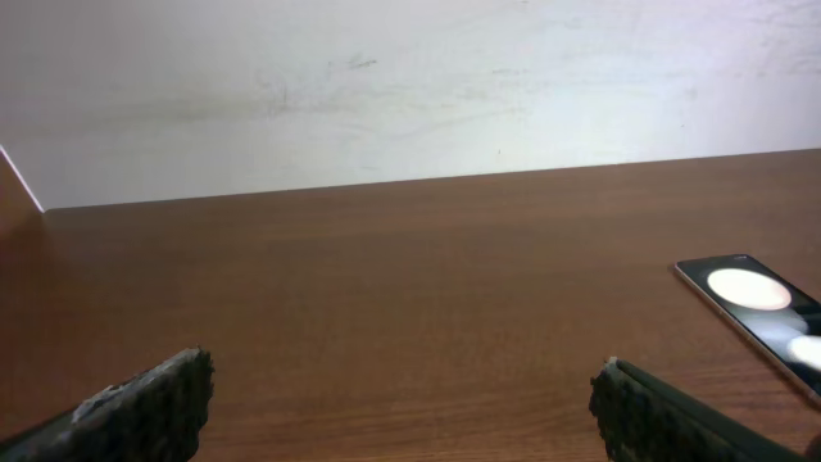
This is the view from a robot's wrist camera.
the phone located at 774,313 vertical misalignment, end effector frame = 126 millimetres down.
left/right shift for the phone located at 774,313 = 282 millimetres to the right.
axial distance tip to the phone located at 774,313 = 190 millimetres.
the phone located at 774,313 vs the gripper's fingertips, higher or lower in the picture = Higher.
